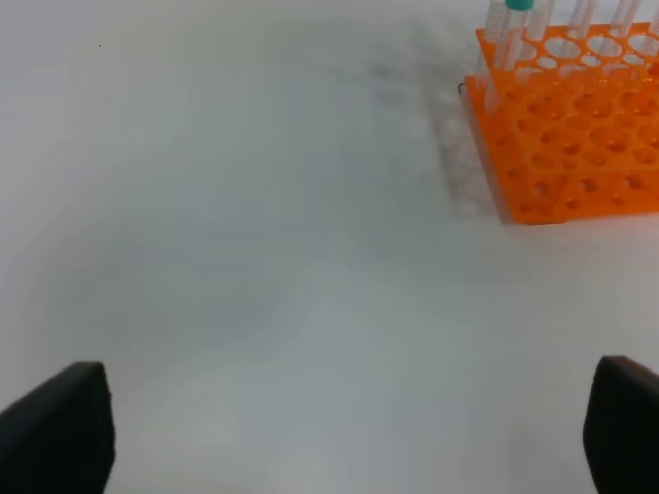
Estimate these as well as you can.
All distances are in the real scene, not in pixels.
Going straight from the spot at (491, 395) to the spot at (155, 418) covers 20.5 cm.
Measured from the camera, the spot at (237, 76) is 56.5 cm away.
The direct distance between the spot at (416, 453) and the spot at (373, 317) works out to 9.4 cm.
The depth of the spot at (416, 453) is 36.7 cm.
